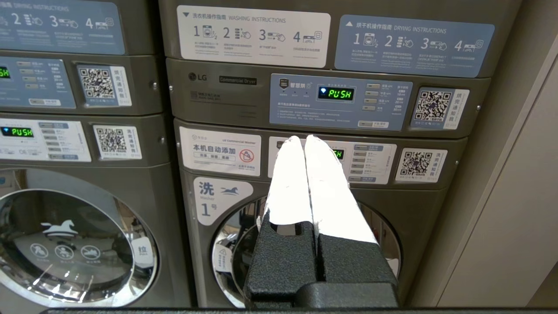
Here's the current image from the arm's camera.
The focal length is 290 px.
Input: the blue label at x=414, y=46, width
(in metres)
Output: Side to side, the width of the blue label at x=414, y=46 is about 0.096 m.
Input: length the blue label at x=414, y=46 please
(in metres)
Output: A ruler laid along the blue label at x=414, y=46 would read about 0.285 m.
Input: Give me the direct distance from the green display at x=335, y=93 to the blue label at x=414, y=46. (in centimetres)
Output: The green display at x=335, y=93 and the blue label at x=414, y=46 are 16.5 cm apart.
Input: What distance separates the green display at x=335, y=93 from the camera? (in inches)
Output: In camera coordinates, the green display at x=335, y=93 has a depth of 22.4 in.
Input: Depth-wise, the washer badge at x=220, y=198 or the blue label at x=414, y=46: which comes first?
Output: Of the washer badge at x=220, y=198 and the blue label at x=414, y=46, the lower depth value goes to the blue label.
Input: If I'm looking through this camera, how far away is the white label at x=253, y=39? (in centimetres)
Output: The estimated depth of the white label at x=253, y=39 from the camera is 53.0 cm.
